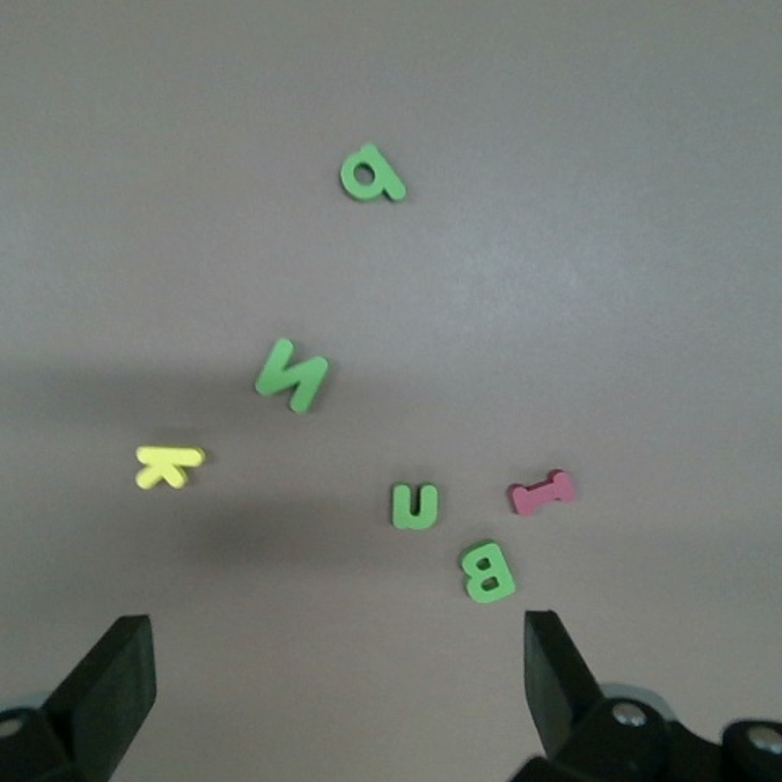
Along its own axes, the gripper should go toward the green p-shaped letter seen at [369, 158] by 0.6 cm to the right and 15.9 cm up.
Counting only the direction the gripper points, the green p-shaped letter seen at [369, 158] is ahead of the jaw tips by 17.2 cm.
